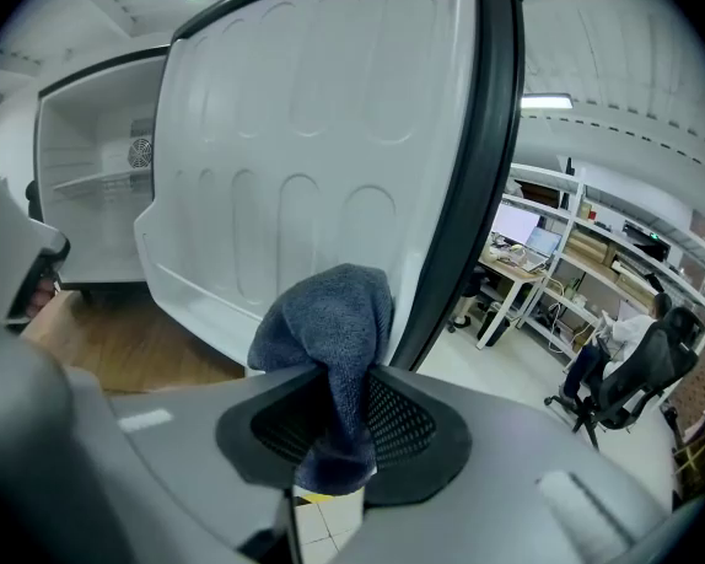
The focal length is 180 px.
the liner near (310,149) distance from lens (meters) = 0.120
the cloth near (327,333) distance from viewpoint (meters) = 0.097
camera-to-surface at (441,171) distance (meters) = 0.098
farther one between the surface at (453,325) and the surface at (355,348) = surface at (453,325)
estimated depth of the surface at (355,424) (meters) = 0.096
the surface at (463,230) or the surface at (209,152) farther away = surface at (209,152)
the surface at (342,297) observed depth (meters) = 0.103
